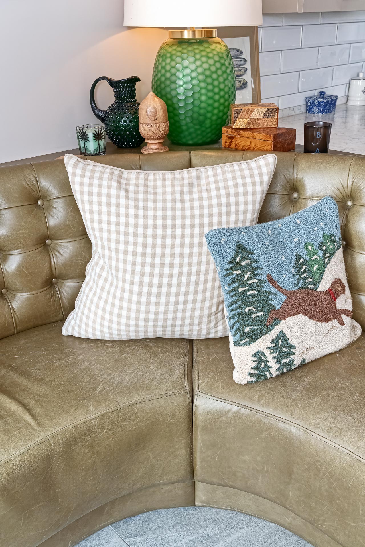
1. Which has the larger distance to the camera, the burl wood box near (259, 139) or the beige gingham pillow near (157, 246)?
The burl wood box.
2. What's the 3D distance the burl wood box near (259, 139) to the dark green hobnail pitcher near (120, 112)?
1.5 feet.
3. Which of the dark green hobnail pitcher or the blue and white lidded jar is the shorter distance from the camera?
The dark green hobnail pitcher.
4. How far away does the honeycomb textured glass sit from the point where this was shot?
7.7 feet.
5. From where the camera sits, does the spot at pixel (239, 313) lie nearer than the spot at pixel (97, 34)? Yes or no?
Yes.
